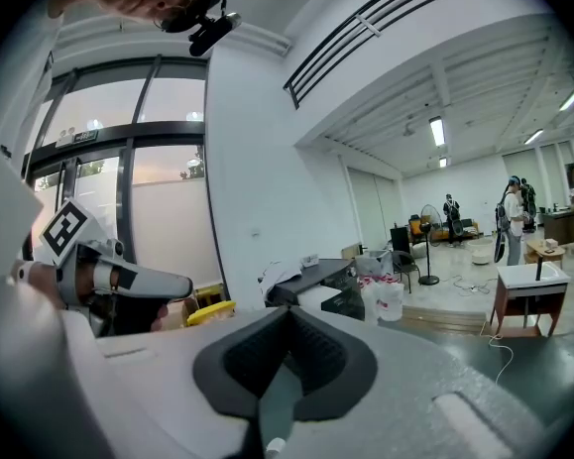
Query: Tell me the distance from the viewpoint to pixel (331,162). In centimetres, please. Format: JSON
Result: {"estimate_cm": 247}
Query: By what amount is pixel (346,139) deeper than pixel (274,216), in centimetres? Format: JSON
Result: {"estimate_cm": 74}
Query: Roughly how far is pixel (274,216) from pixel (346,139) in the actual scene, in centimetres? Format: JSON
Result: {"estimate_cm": 210}
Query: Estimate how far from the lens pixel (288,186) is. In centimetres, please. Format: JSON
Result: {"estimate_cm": 187}
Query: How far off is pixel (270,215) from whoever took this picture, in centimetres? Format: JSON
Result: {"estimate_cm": 167}
